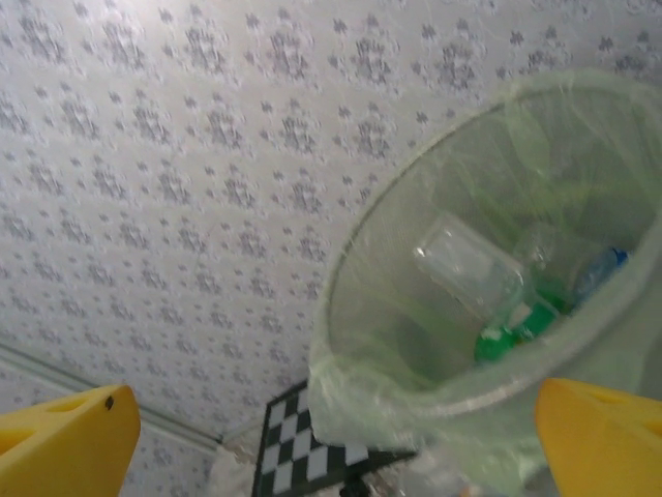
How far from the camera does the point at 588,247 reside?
1.281 feet

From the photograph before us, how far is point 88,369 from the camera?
2.696 feet

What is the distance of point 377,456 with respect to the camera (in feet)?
1.720

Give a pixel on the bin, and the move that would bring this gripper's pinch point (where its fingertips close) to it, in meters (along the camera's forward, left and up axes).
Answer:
[393,404], offset (0.130, -0.033, -0.051)

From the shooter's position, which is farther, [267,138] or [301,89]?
[267,138]

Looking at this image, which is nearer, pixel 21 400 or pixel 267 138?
pixel 267 138

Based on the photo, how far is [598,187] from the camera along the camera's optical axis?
0.325 meters

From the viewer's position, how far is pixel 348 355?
0.296 meters

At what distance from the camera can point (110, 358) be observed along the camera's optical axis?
2.599ft

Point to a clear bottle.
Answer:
(472, 269)

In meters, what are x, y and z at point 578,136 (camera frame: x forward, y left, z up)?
(0.294, -0.181, 0.083)

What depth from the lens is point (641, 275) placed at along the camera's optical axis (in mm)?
166

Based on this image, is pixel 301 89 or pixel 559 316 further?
pixel 301 89

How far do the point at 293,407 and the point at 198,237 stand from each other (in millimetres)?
351

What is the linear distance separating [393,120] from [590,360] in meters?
0.343

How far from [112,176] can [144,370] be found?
0.453 metres

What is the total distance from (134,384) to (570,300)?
83.5 centimetres

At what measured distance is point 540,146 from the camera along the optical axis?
12.85 inches

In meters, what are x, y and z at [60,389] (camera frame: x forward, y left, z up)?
(0.802, 0.546, -0.283)
